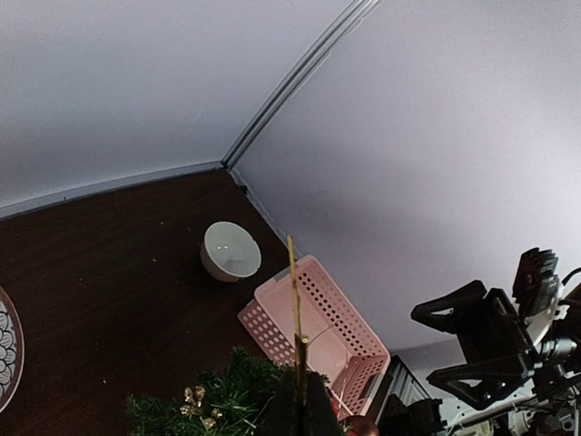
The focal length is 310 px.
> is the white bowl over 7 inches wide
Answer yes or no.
no
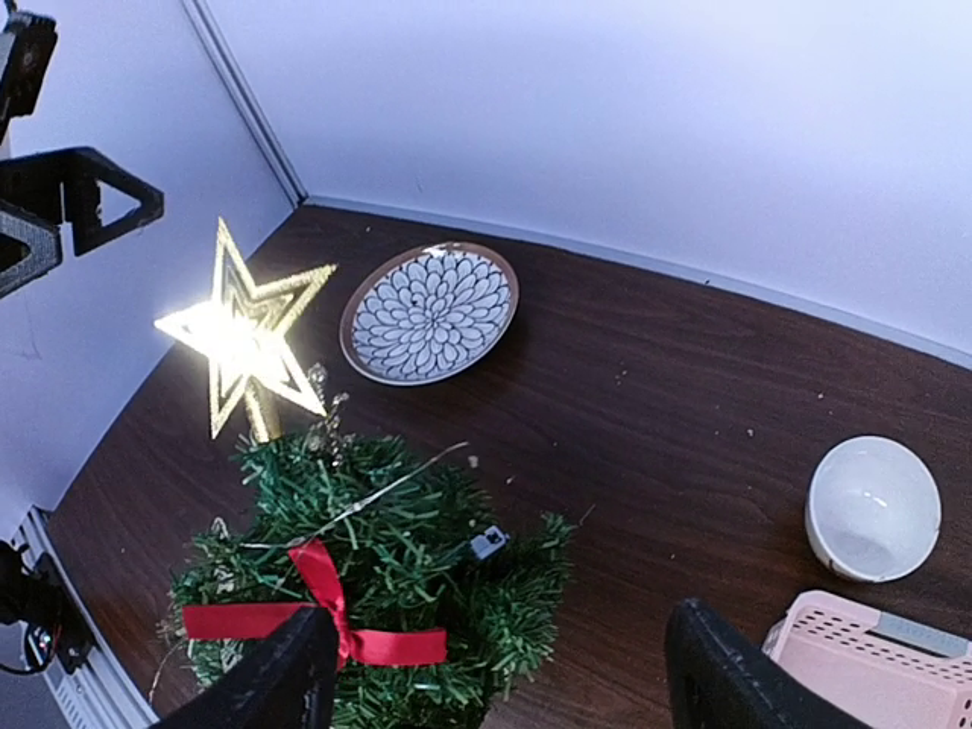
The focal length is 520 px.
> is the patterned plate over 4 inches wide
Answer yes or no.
yes
